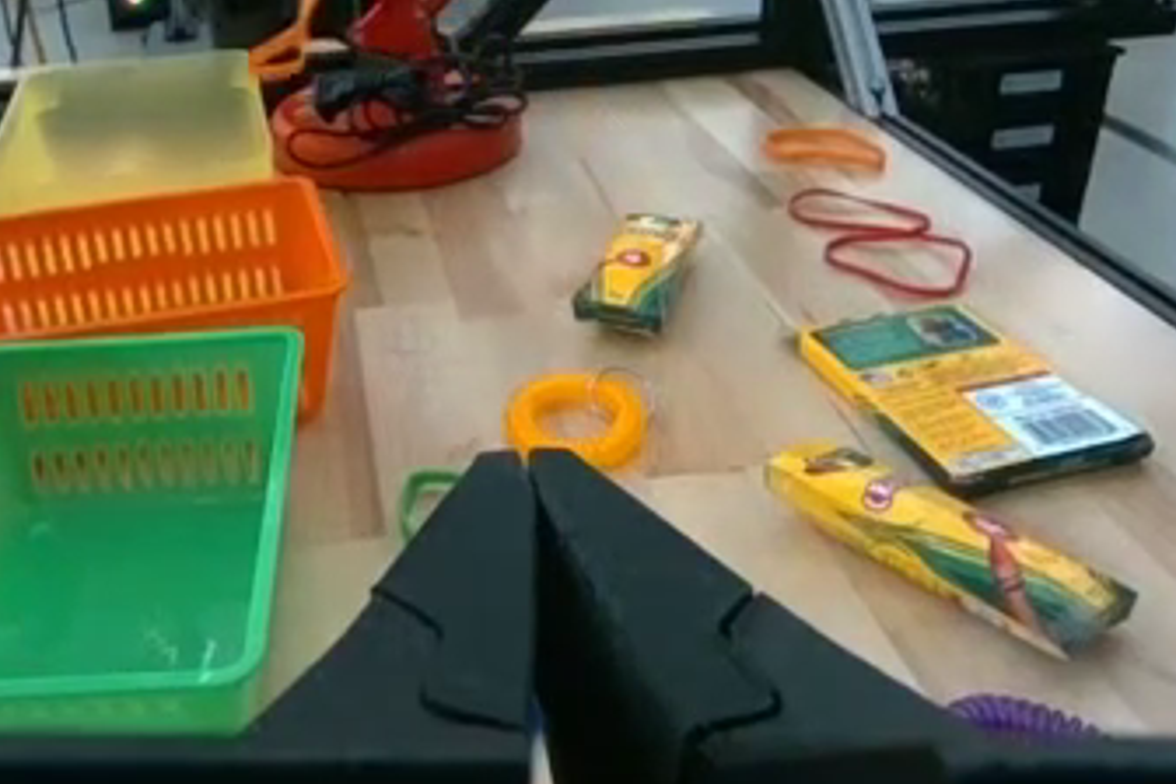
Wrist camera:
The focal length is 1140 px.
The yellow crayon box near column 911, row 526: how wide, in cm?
2.6
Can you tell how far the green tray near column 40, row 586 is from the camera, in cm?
34.5
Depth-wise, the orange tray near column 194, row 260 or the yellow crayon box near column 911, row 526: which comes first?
yellow crayon box
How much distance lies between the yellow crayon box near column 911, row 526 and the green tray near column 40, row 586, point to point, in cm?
25.6
